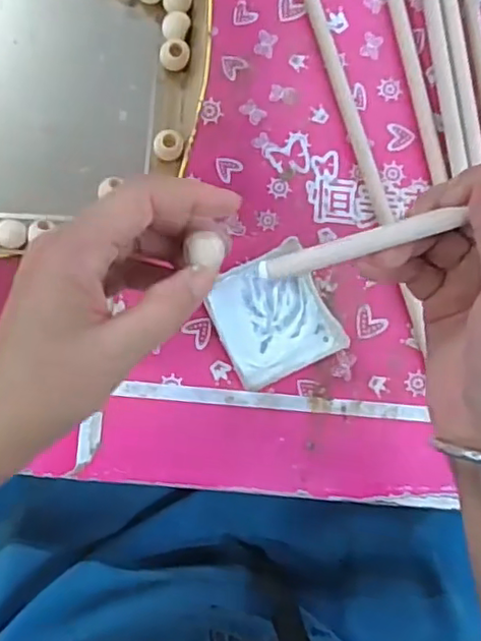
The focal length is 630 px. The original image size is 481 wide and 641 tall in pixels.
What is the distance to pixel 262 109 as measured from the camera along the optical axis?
43.3 centimetres

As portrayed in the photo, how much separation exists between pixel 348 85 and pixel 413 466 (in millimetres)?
257

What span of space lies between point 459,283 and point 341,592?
0.290 meters

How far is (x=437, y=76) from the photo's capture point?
0.445m

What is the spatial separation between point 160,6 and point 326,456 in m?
0.315

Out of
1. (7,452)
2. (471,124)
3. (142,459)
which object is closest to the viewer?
(7,452)

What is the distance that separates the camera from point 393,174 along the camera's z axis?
44.6 cm

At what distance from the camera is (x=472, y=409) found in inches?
11.89

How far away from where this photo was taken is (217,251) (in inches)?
11.36

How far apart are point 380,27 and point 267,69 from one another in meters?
0.086

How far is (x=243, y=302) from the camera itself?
414 millimetres

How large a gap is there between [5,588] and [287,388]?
239 mm

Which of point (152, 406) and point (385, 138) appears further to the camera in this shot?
point (385, 138)

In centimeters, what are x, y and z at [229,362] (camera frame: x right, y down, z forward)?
(-1.0, 2.7, 41.2)

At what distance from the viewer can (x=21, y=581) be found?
0.426 m

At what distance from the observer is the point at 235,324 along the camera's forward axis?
0.412 meters

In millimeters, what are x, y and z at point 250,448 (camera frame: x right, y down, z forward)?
(4, 82, 412)

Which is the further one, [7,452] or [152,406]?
[152,406]

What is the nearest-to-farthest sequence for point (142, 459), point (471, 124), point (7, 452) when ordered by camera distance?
point (7, 452), point (142, 459), point (471, 124)

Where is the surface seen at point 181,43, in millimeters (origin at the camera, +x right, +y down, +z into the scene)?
(-39, -179, 398)

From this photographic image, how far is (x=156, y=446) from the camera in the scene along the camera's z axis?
40.2cm

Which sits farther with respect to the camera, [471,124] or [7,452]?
[471,124]
